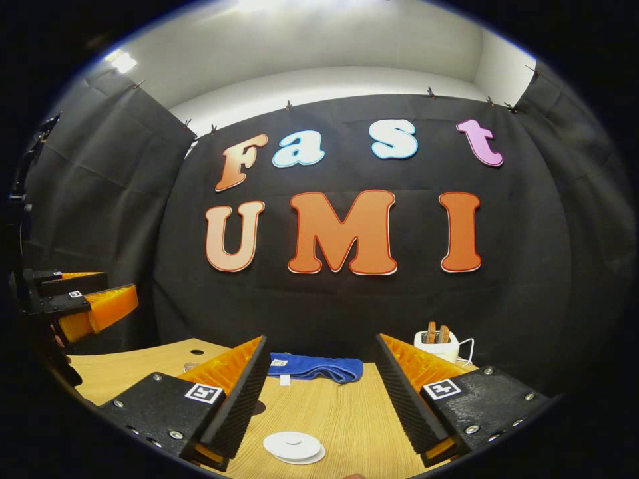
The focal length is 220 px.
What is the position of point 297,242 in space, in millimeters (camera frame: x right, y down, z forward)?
(-73, 11, 715)

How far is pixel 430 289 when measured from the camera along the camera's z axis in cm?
56.3

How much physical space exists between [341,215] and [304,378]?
60.3 centimetres

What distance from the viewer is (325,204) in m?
0.722

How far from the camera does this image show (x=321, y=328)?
25.14 inches

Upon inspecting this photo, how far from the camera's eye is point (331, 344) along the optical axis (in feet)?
2.038

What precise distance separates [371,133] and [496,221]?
0.620 m

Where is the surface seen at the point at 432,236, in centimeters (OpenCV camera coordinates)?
(35.1, -1.3, 58.9)

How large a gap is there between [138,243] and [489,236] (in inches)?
56.38

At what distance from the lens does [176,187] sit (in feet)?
3.278

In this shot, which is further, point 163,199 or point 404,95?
point 163,199

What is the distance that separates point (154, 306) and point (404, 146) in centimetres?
143.2

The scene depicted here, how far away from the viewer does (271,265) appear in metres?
0.718

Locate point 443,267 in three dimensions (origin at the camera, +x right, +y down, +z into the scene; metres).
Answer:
(0.375, 0.094, 0.555)

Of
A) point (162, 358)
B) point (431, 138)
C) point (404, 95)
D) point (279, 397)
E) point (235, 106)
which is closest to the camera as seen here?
point (279, 397)

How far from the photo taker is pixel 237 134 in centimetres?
98.6

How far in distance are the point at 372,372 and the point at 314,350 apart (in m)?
0.216

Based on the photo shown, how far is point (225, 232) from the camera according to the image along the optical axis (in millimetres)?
804

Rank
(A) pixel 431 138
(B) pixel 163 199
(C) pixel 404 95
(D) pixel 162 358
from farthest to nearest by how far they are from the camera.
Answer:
1. (B) pixel 163 199
2. (C) pixel 404 95
3. (A) pixel 431 138
4. (D) pixel 162 358

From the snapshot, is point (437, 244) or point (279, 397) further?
point (437, 244)

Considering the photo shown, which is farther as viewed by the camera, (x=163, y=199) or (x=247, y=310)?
(x=163, y=199)

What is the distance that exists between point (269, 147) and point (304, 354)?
988mm

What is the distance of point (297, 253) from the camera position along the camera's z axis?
2.318 ft
